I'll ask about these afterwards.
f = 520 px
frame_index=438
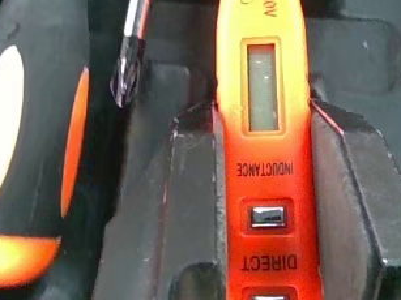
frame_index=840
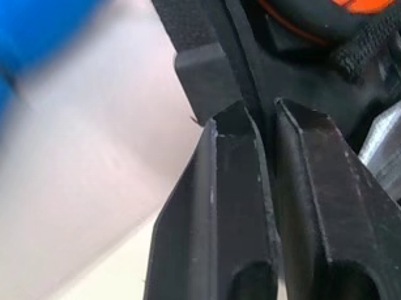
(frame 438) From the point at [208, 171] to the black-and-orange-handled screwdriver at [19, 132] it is 4 centimetres.
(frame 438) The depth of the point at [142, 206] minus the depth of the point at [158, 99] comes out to -4 centimetres.
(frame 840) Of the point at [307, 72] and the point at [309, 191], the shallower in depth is the point at [309, 191].
